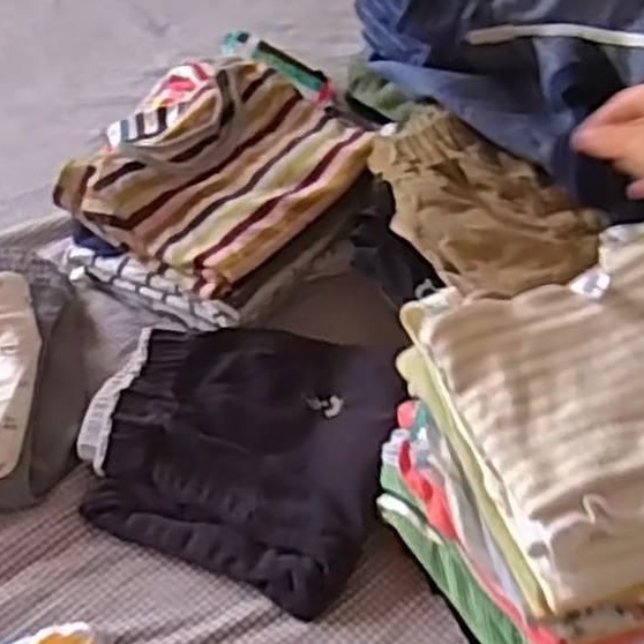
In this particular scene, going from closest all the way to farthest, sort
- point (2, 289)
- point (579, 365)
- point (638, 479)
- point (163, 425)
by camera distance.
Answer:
point (638, 479), point (579, 365), point (163, 425), point (2, 289)

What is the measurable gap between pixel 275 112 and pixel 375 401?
0.308 meters

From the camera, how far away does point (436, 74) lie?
30.10 inches

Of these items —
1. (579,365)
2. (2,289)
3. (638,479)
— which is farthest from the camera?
(2,289)

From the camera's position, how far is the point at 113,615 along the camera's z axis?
25.60 inches

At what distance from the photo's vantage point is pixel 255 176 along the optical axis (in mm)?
814

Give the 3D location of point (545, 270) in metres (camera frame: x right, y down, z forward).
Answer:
(0.169, -0.039, 0.687)

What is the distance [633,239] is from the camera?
1.989ft

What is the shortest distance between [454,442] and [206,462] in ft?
0.610

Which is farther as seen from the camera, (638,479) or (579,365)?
(579,365)

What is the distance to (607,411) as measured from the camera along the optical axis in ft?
1.774

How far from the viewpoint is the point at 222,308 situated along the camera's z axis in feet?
2.569

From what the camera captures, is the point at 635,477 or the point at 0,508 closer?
the point at 635,477

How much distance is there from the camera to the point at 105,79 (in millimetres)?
1112

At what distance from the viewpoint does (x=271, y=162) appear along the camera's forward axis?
2.688ft

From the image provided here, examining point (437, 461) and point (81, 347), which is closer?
point (437, 461)

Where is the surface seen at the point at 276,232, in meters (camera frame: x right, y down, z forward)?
(-0.037, -0.075, 0.773)

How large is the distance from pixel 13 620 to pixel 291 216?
355 mm

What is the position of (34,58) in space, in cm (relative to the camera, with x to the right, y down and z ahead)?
(-36.5, -33.7, 118.6)

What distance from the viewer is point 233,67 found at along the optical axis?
0.854m

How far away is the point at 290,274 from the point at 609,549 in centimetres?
40.7

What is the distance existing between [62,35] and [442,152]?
68.9 centimetres

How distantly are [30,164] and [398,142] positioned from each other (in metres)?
0.451
